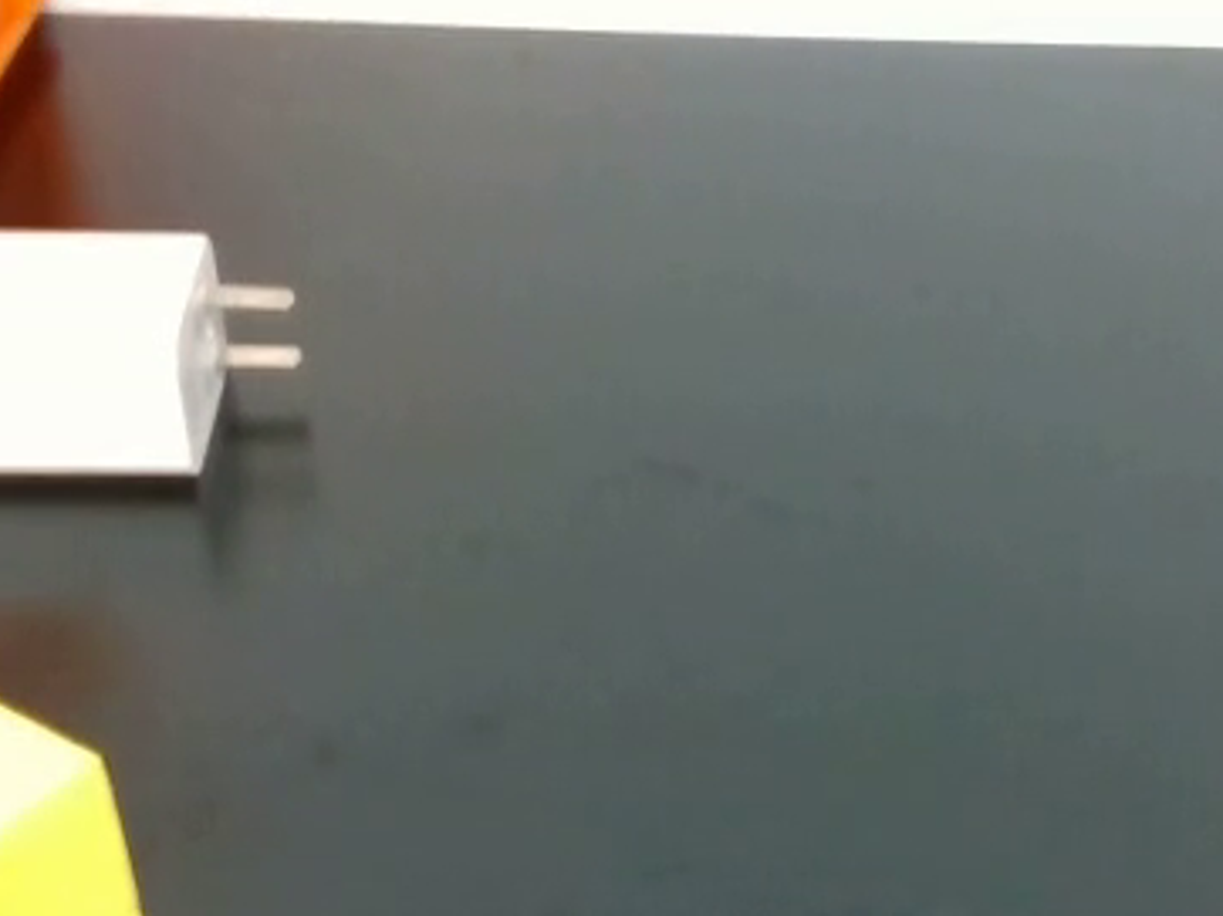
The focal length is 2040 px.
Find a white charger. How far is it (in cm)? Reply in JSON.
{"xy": [48, 356], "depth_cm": 36.9}
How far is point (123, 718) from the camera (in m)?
0.336
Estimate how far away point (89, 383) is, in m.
0.372
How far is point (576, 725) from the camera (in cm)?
34.2
